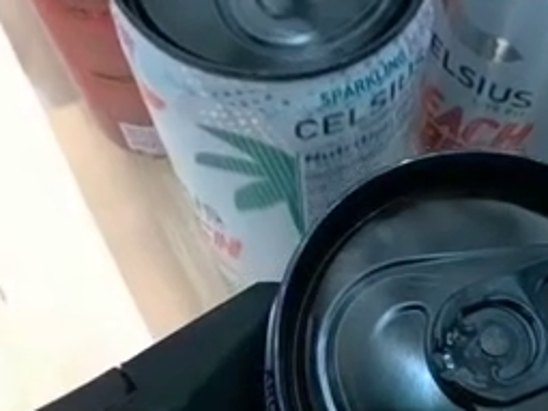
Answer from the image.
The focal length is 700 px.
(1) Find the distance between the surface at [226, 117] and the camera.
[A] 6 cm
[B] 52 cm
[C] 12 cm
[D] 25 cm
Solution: C
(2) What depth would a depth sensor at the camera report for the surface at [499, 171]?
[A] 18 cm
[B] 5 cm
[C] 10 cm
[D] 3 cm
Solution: C
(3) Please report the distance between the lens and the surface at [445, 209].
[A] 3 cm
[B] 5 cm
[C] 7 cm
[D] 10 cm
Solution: D
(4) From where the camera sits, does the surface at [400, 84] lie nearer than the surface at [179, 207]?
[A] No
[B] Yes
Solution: B
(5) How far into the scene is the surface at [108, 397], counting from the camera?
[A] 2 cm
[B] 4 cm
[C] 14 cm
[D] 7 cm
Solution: D
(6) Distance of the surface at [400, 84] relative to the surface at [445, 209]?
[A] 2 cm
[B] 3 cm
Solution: B
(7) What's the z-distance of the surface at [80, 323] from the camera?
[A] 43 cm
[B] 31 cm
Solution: B
